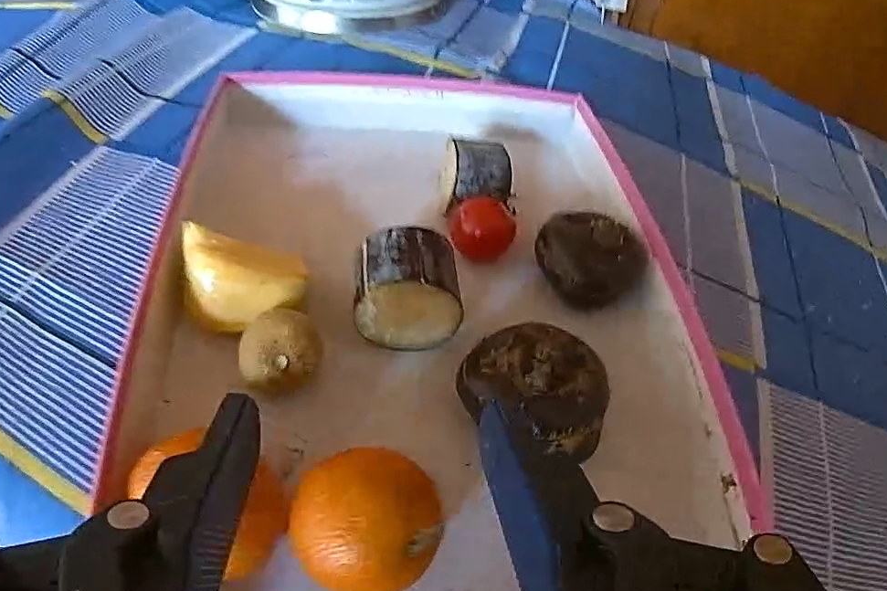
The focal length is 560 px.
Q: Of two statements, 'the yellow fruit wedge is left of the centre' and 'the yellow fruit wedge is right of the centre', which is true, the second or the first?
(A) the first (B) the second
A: (A) the first
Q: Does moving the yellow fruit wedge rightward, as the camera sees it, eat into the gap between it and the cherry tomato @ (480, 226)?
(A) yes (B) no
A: (A) yes
